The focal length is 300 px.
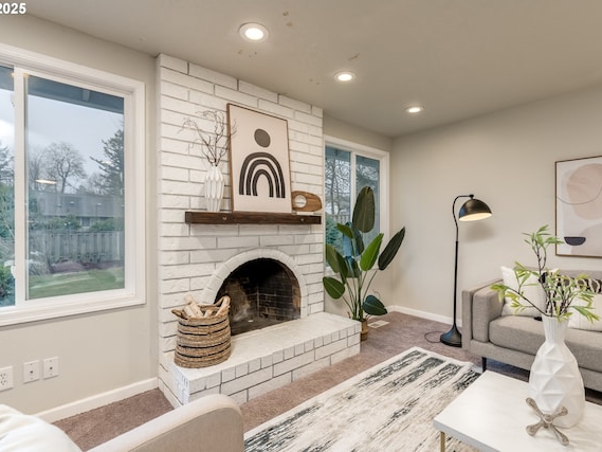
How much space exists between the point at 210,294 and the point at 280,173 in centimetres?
122

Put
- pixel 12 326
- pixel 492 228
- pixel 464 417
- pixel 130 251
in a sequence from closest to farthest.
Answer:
pixel 464 417 < pixel 12 326 < pixel 130 251 < pixel 492 228

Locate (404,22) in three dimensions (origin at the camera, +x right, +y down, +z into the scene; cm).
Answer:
(63, -123, 181)

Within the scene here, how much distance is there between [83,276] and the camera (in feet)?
7.04

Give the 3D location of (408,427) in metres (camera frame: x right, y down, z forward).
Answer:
(0.64, 1.19, 1.76)

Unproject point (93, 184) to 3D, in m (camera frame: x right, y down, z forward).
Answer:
(-1.44, -0.29, 2.19)

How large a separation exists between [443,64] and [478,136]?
4.61 ft

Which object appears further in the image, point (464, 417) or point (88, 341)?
point (88, 341)

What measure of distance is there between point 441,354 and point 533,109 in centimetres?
255

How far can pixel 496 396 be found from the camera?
1.45 meters

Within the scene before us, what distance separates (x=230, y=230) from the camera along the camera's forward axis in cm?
255

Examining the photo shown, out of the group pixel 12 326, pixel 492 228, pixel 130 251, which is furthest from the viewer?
pixel 492 228

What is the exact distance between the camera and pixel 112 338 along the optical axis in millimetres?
2153

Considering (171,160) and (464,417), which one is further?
(171,160)

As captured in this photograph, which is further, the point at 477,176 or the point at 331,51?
the point at 477,176

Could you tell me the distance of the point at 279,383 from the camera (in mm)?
2269

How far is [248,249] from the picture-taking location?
8.74 ft

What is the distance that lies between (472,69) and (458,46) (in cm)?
39

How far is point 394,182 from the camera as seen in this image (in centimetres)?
417

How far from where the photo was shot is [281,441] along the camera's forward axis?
66.4 inches

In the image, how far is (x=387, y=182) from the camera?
4.14 meters

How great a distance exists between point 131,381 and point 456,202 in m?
3.57

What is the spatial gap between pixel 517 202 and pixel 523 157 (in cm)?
46
